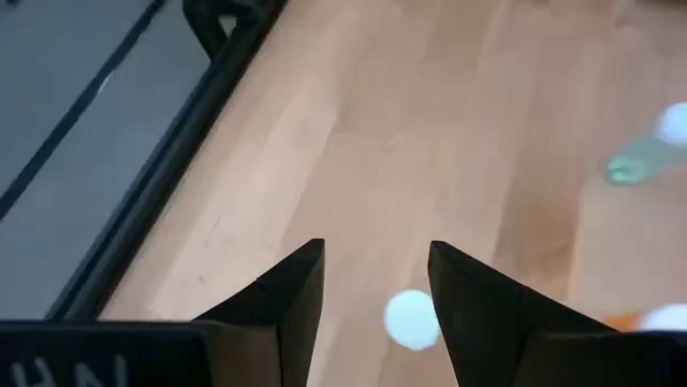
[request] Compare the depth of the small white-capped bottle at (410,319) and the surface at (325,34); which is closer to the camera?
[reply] The small white-capped bottle at (410,319).
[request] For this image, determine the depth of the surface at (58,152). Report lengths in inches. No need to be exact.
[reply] 46 in.
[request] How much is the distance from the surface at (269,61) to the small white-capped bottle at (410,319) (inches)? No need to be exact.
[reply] 10 in.
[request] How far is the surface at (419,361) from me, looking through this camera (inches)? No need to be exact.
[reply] 8 in.
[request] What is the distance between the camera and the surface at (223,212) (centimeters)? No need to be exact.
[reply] 27 cm.
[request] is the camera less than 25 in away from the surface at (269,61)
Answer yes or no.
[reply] Yes.
